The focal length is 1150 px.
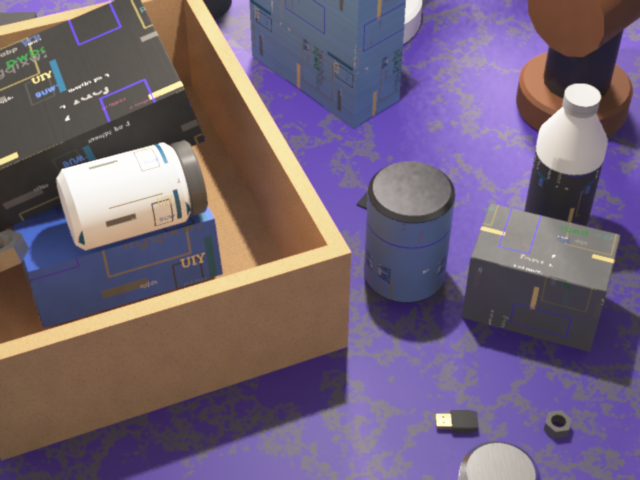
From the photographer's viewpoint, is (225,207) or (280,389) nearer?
(280,389)

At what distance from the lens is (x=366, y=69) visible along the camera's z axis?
114.5 centimetres

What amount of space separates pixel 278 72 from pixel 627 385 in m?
0.51

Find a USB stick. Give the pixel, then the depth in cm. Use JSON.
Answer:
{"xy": [458, 421], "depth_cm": 93.2}

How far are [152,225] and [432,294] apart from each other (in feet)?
0.85

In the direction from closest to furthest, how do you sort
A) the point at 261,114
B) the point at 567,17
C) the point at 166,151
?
the point at 166,151 < the point at 261,114 < the point at 567,17

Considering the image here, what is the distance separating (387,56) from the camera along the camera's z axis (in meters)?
1.16

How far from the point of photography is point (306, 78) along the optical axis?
1210mm

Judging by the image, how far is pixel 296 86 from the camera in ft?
4.05

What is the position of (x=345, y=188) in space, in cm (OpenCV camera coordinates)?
(2.5, -5.1, 112.9)

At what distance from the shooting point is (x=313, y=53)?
46.31 inches

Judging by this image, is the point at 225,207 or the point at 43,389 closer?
the point at 43,389

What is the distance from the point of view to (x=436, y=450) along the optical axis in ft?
3.03

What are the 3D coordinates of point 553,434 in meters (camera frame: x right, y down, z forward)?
(0.188, 0.157, 0.927)

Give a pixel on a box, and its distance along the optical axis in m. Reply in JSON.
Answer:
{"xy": [539, 276], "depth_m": 0.947}

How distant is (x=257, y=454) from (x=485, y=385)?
0.659 feet

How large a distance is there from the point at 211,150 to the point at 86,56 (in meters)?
0.18

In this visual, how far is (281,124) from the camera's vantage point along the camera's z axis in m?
1.19

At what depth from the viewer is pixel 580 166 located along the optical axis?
1.00 meters
